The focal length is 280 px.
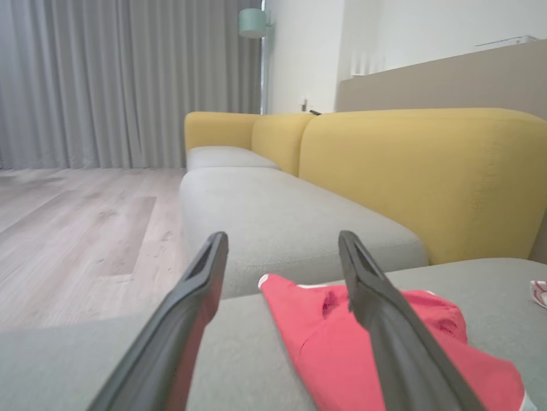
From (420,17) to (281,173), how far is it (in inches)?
44.32

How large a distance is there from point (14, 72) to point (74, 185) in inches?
56.71

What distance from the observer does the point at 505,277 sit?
459 millimetres

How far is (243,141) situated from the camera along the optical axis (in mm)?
2721

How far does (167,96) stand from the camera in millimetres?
3198

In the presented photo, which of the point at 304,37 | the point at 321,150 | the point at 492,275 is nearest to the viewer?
the point at 492,275

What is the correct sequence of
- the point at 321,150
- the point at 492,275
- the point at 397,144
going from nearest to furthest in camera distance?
the point at 492,275, the point at 397,144, the point at 321,150

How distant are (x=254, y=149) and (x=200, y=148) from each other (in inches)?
19.02

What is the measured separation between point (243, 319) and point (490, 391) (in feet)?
0.794

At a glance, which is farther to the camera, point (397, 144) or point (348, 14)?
point (348, 14)

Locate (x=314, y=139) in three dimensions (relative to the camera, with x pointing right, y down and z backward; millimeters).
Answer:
(215, -345, -1481)

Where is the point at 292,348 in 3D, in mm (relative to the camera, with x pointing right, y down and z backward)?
(18, 136, -259)

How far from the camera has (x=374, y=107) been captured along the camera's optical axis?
1.477 meters

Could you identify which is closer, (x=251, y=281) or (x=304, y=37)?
(x=251, y=281)

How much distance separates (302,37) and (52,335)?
2.517 m

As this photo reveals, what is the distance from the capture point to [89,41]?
2.847 metres

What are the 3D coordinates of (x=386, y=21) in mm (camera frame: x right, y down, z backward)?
(700, -1140, -1727)

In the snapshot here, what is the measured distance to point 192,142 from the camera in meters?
2.712

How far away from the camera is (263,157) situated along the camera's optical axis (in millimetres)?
2075

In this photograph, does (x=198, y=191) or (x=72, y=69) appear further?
(x=72, y=69)

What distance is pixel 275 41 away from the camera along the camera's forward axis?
9.545ft

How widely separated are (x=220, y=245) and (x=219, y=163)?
1.697 m

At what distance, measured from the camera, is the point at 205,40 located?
10.422 ft
